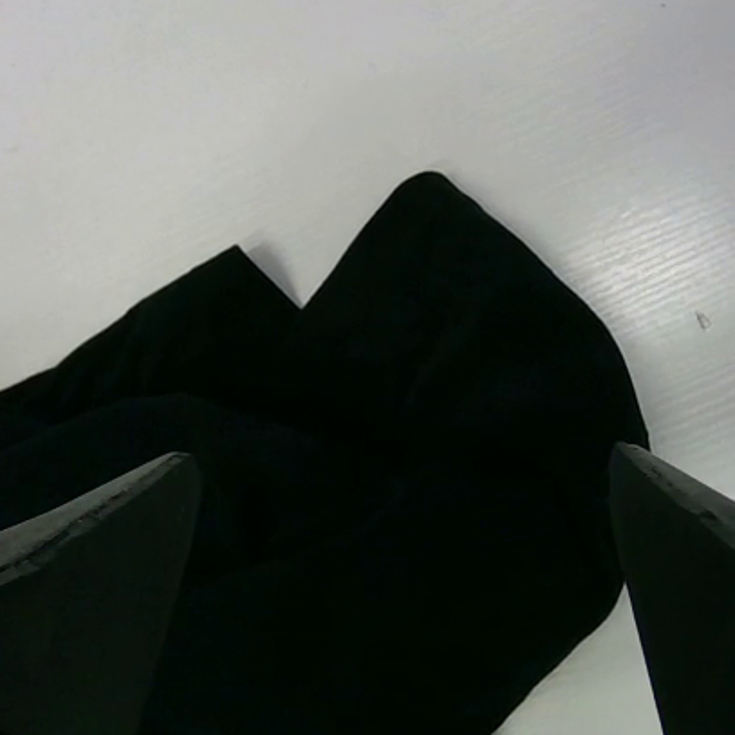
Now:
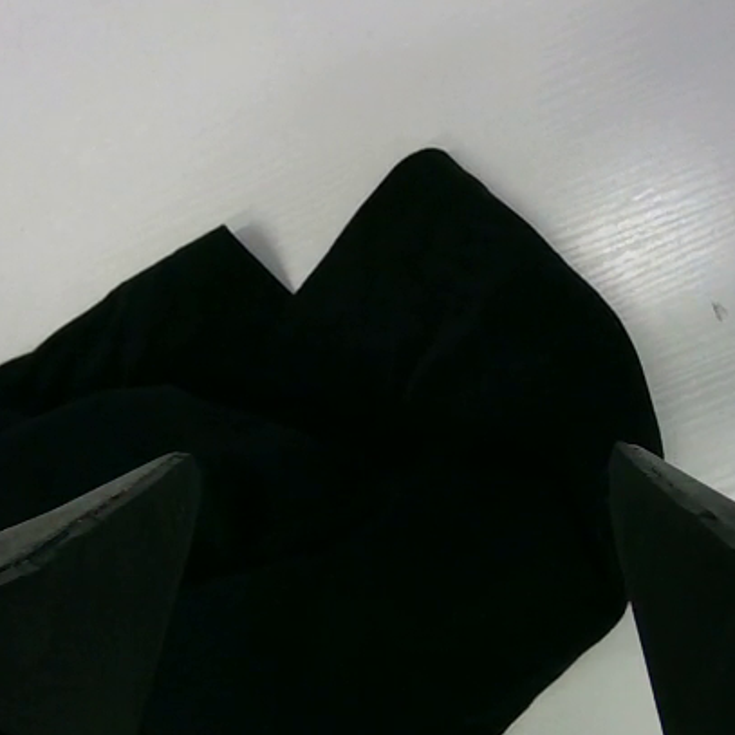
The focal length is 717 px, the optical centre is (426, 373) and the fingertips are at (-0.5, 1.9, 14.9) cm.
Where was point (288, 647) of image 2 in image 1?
[294, 640]
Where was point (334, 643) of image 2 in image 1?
[339, 636]
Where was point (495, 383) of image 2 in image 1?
[491, 391]
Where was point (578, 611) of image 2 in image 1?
[573, 603]
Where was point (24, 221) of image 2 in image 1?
[49, 244]
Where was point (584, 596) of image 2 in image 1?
[578, 590]
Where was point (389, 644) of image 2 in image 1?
[392, 635]
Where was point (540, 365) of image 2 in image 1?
[533, 373]
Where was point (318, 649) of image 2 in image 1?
[323, 641]
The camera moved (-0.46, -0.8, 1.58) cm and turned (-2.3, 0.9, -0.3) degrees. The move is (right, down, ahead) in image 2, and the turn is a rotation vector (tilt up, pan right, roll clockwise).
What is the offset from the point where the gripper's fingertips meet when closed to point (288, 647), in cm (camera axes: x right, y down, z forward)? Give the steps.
Same point in image 1: (294, 640)
Lens distortion: small
Corrected for the turn = (294, 640) rotated by (2.3, -0.9, 0.3) degrees = (283, 608)
Parallax in y = 608 - 647 = -39 px
Pixels from centre = 608 - 373 = 235 px
Depth = (focal length × move down - pixels from centre × move ahead) / parallax = (717 × (-0.8) - 235 × 1.58) / (-39) = (-573.6 - 371.3) / (-39) = -944.9 / (-39) = 24.2 cm
Right of the camera = (x - centre x) × depth / focal length = (288 - 426) × 24.2 / 717 = -4.7 cm
Down from the camera = (y - centre y) × depth / focal length = (647 - 373) × 24.2 / 717 = 9.2 cm
Offset = (right, down, depth) - fingertips = (-4.7, 9.2, 24.2) - (-0.5, 1.9, 14.9) = (-4.2, 7.3, 9.3) cm
Would the fingertips close on that exact spot? no
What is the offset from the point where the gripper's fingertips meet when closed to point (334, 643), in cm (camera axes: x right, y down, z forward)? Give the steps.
Same point in image 1: (339, 636)
Lens distortion: small
Corrected for the turn = (339, 636) rotated by (2.3, -0.9, 0.3) degrees = (328, 604)
Parallax in y = 604 - 643 = -39 px
Pixels from centre = 604 - 373 = 231 px
Depth = (focal length × move down - pixels from centre × move ahead) / parallax = (717 × (-0.8) - 231 × 1.58) / (-39) = (-573.6 - 364.98) / (-39) = -938.58 / (-39) = 24.1 cm
Right of the camera = (x - centre x) × depth / focal length = (334 - 426) × 24.1 / 717 = -3.1 cm
Down from the camera = (y - centre y) × depth / focal length = (643 - 373) × 24.1 / 717 = 9.1 cm
Offset = (right, down, depth) - fingertips = (-3.1, 9.1, 24.1) - (-0.5, 1.9, 14.9) = (-2.6, 7.2, 9.2) cm
Would the fingertips close on that exact spot? no
